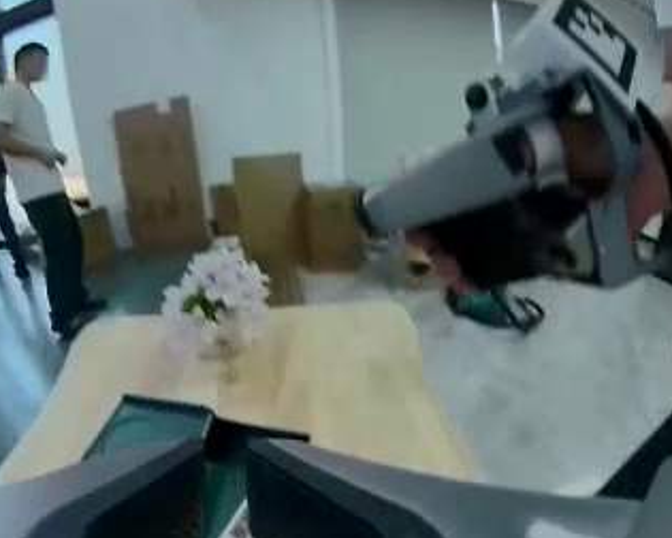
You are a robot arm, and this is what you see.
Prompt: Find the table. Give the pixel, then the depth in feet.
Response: x=357, y=383, 2 ft

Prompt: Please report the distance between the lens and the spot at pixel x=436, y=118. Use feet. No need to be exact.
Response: 10 ft

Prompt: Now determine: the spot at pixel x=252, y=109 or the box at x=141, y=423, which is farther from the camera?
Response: The spot at pixel x=252, y=109

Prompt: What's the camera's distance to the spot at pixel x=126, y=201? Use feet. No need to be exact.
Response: 7 ft

